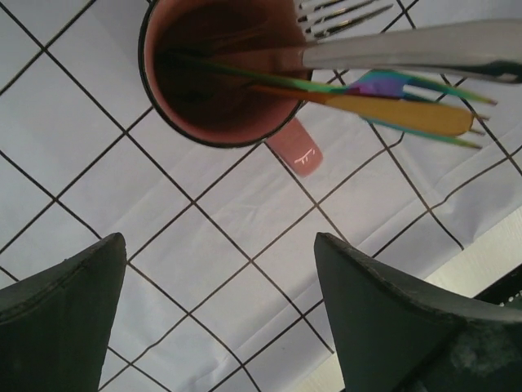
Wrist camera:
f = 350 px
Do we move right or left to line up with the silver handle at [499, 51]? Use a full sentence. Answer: The side of the gripper that the silver handle at [499, 51] is on is the right.
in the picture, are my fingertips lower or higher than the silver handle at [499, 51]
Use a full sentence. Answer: The fingertips are lower in the picture.
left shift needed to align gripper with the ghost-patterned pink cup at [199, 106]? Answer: yes
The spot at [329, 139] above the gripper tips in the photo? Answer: Yes.
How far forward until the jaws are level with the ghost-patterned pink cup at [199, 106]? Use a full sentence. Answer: Depth-wise, along the approach, the ghost-patterned pink cup at [199, 106] lies in front of the fingers by 143 mm.
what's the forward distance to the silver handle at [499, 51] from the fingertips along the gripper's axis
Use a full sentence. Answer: To be level with the silver handle at [499, 51], the gripper must still advance 30 mm.
